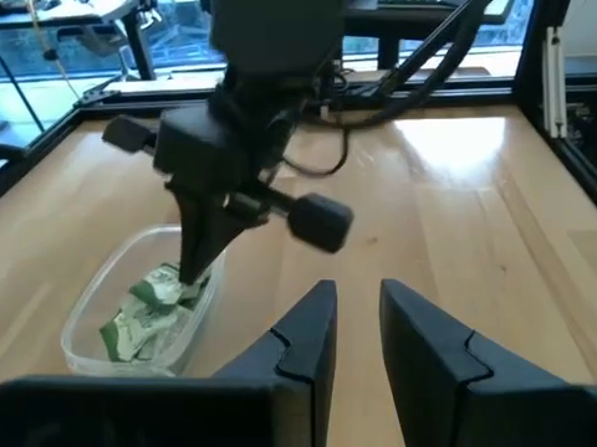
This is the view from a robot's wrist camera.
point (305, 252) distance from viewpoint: 406 millimeters
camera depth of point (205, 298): 319 millimeters
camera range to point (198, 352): 323 millimeters
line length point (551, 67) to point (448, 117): 150 millimeters
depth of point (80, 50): 3125 millimeters
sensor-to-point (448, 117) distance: 619 millimeters
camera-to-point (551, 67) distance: 556 millimeters
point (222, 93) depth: 258 millimeters
